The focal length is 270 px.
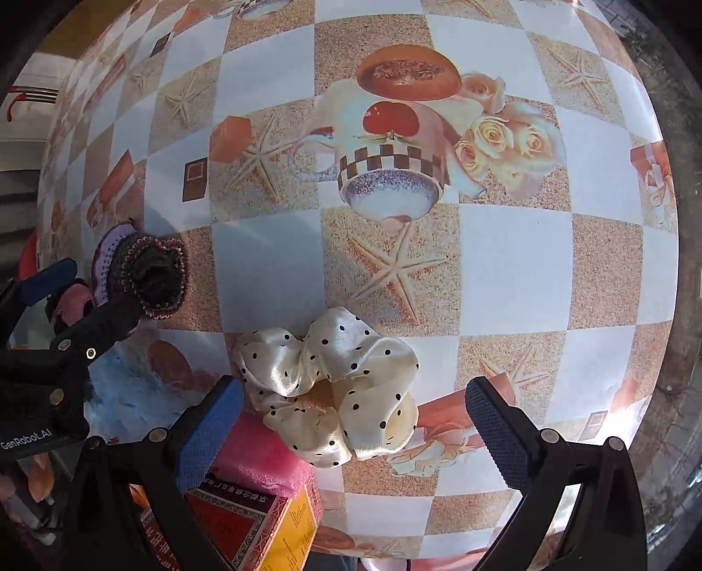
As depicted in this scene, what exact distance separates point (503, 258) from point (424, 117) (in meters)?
0.079

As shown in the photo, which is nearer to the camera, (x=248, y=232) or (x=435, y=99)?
(x=435, y=99)

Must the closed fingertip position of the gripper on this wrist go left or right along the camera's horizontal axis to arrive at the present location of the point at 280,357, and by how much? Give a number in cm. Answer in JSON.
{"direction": "left", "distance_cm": 3.4}

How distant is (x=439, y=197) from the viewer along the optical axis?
0.115m

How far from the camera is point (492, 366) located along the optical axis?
0.127 m

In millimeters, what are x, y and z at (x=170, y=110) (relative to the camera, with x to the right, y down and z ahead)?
(-131, -135, 123)

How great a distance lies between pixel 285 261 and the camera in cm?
13.3

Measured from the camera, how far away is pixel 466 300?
4.82 inches

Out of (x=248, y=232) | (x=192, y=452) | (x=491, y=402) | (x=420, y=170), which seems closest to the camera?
(x=192, y=452)

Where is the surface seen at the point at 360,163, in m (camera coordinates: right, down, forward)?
(0.003, -0.064, 0.116)

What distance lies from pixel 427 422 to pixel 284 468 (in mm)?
84

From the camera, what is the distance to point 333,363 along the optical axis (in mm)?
113

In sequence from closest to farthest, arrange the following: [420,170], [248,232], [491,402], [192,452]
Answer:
1. [192,452]
2. [491,402]
3. [420,170]
4. [248,232]

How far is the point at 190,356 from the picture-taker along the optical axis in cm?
15.9

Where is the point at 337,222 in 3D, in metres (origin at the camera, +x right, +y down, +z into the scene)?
(-0.008, -0.037, 0.125)

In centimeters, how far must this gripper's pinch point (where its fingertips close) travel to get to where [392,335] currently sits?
2.6

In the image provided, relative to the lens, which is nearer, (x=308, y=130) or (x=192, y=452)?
(x=192, y=452)

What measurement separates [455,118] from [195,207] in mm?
151

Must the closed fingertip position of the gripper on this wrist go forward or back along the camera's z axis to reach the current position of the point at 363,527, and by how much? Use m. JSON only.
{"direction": "forward", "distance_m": 0.042}

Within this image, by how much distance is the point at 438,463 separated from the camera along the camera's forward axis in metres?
0.147

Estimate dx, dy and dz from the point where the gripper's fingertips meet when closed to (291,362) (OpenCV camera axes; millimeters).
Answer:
(-30, -8, -9)

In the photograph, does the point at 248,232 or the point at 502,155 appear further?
the point at 248,232

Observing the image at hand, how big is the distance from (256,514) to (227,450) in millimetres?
41

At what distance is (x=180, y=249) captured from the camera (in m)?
0.137

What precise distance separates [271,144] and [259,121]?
0.019 m

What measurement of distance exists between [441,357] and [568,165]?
0.127m

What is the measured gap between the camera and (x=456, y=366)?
0.131 meters
